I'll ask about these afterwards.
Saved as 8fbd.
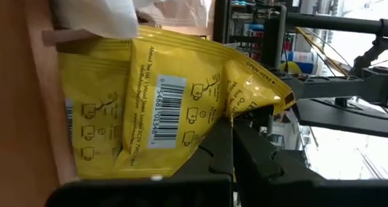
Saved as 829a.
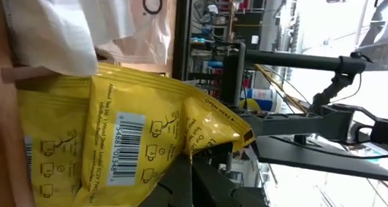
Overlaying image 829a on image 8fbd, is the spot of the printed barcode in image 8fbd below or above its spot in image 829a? Above.
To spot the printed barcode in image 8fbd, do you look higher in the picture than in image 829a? Yes.
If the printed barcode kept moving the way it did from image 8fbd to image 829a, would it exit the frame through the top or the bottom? The bottom.
